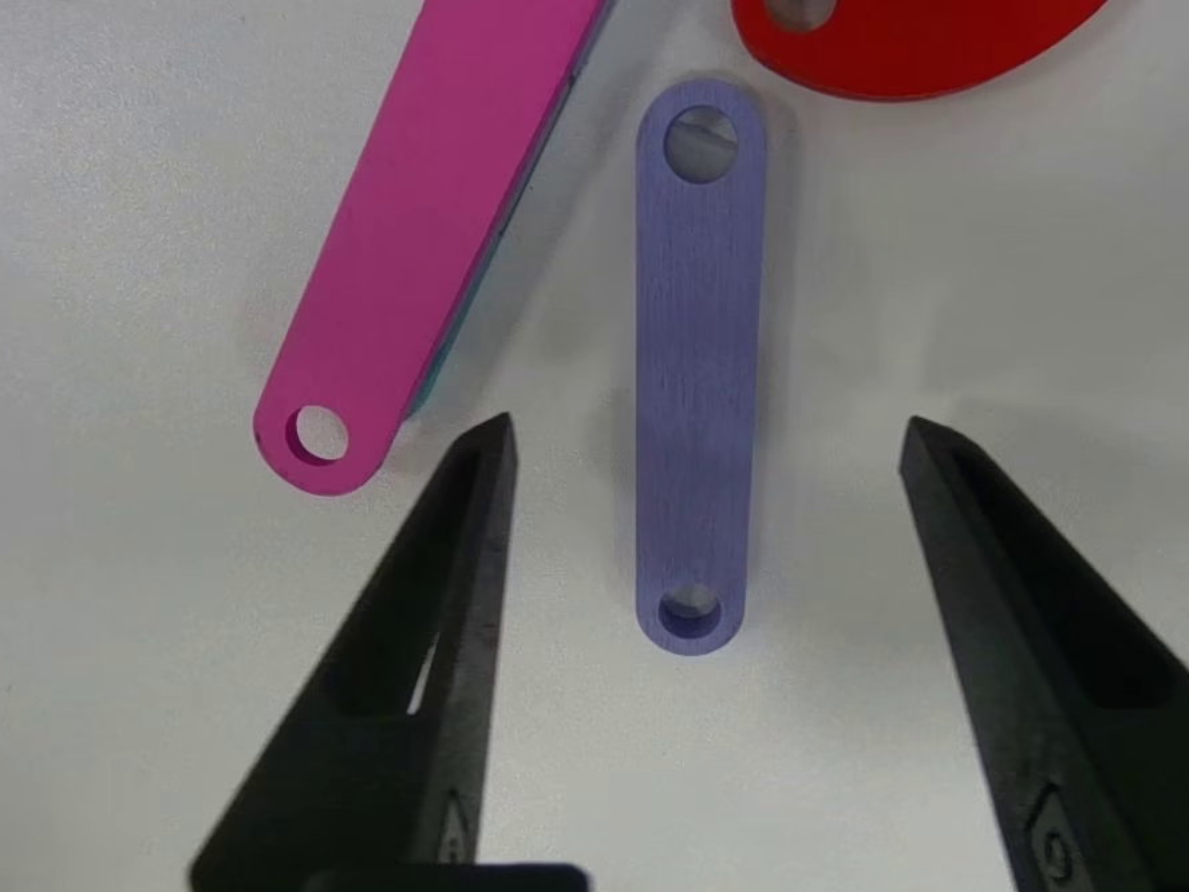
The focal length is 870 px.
### How wide does the short purple strip located at <698, 362> measure in cm? Use a full sentence.
Side to side, the width of the short purple strip located at <698, 362> is about 1.9 cm.

### Could you estimate how far the short purple strip located at <698, 362> is from the camera in cm? Use a full sentence.
The distance between the lens and the short purple strip located at <698, 362> is 13.0 cm.

### The short purple strip located at <698, 362>: how long in cm? Use a full sentence.
Judging from the image, the short purple strip located at <698, 362> is about 9.0 cm long.

